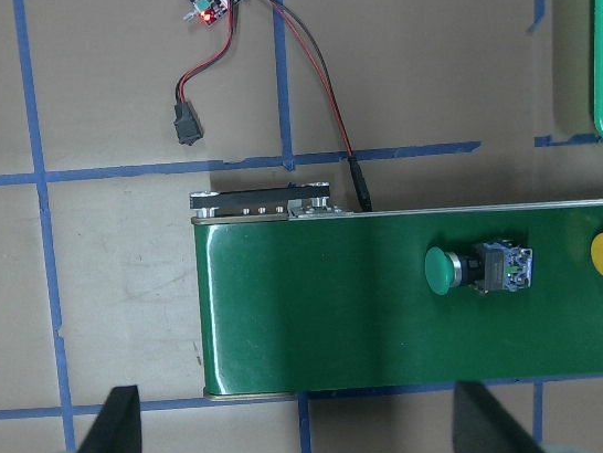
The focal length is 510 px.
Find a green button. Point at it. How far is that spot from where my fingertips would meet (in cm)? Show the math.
Where the fingertips would meet: pixel (292, 394), depth: about 16.0 cm
Green button: pixel (440, 270), depth: about 41.4 cm
Forward = object depth - fingertip depth = 41.4 - 16.0 = 25.4 cm
Right of the fingertips: about 13.9 cm
Down from the fingertips: about -1.0 cm
Straight-line distance = sqrt(forward^2 + right^2 + down^2) = sqrt(25.4^2 + 13.9^2 + (-1.0)^2) = 29.0 cm
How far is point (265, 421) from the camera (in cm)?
52.5
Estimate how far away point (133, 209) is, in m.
0.50
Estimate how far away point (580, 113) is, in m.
0.49
